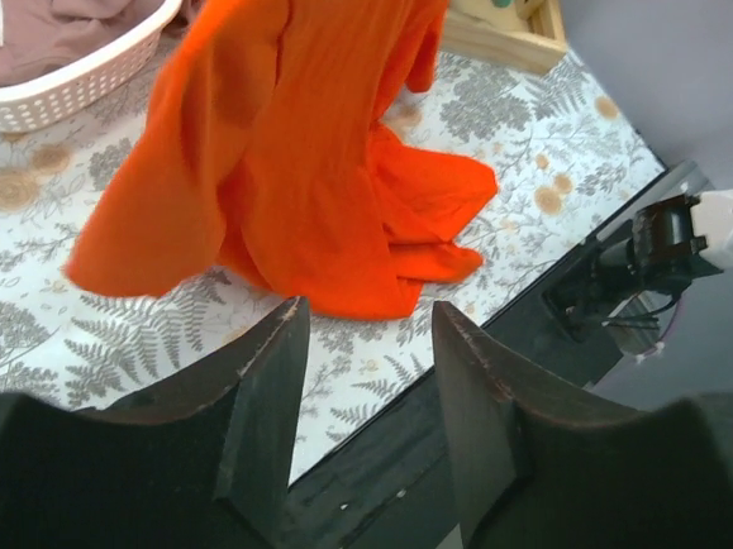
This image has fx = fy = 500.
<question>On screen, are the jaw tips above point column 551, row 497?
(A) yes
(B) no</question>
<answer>(A)</answer>
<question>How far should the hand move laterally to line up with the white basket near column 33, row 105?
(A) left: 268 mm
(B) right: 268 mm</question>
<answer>(A)</answer>
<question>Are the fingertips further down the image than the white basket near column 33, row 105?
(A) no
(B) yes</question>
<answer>(B)</answer>
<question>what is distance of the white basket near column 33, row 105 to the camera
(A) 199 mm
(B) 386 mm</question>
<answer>(B)</answer>
